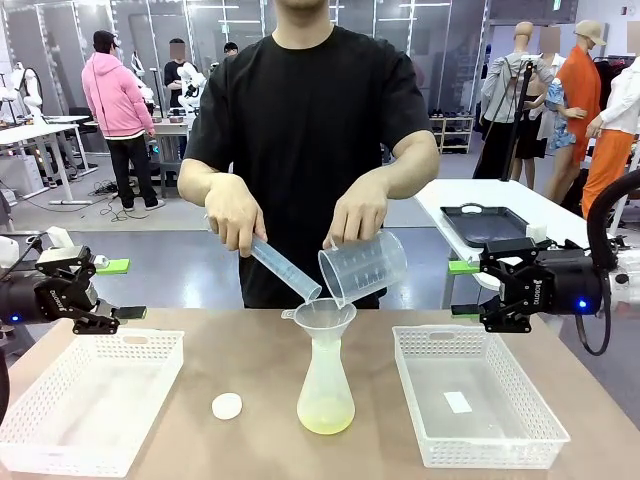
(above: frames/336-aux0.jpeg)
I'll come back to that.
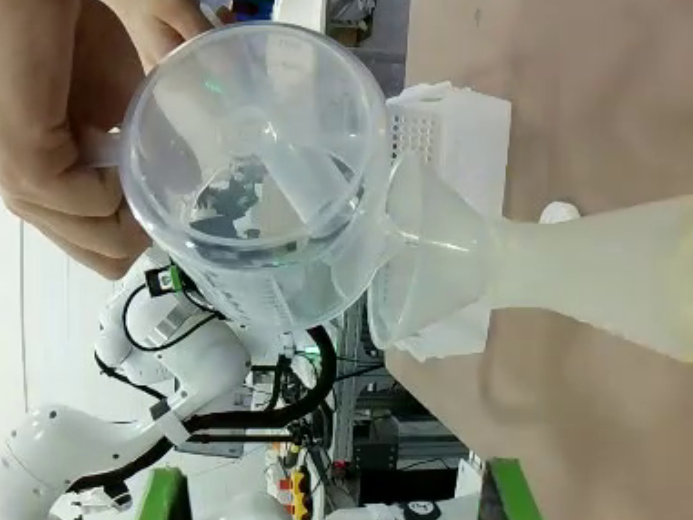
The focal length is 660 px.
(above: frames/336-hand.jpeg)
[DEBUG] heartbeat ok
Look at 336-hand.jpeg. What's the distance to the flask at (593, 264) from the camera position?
33 cm.
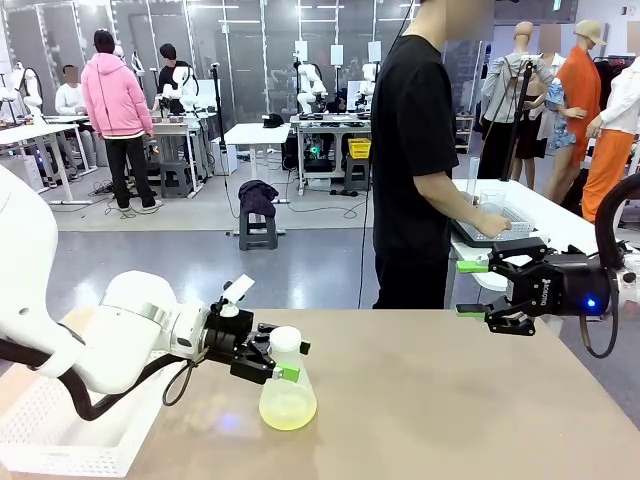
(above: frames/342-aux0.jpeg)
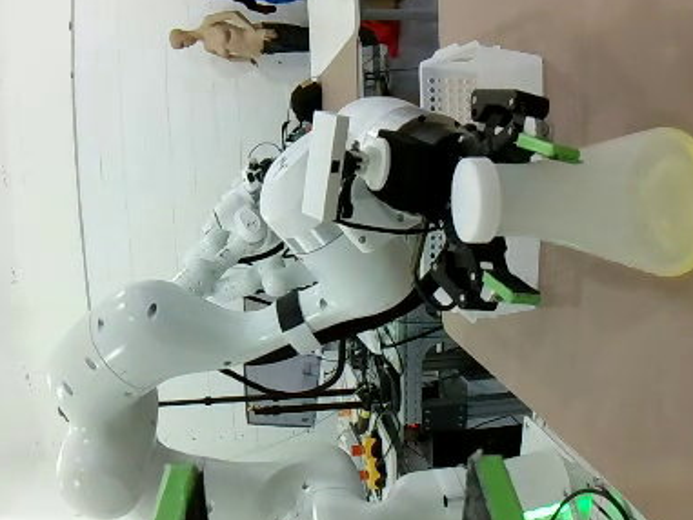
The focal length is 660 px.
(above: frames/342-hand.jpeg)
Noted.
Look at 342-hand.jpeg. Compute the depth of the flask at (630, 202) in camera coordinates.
38 cm.
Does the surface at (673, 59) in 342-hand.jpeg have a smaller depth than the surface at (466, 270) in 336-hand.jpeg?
No.
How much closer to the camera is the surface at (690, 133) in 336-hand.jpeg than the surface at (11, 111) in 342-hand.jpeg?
297 cm.
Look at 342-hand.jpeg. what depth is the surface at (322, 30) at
203 cm.
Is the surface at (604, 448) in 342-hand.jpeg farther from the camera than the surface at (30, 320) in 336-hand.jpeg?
No.
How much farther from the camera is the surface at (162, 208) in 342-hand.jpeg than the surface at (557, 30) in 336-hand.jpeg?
313 cm.
